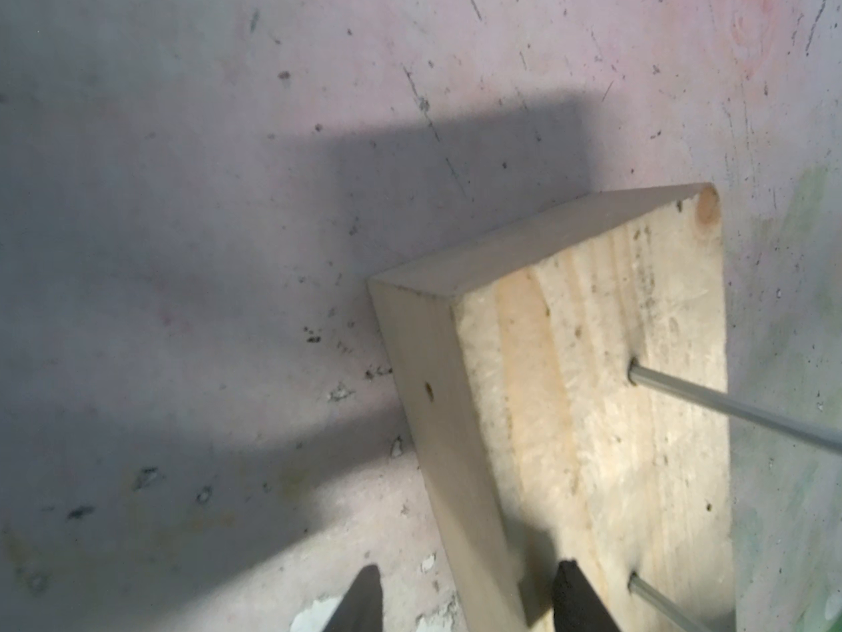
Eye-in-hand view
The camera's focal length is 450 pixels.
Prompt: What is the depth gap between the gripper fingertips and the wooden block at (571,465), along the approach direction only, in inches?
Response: 0.3 inches.

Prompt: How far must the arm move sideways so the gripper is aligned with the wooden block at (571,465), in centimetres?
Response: Right: 2.2 centimetres.

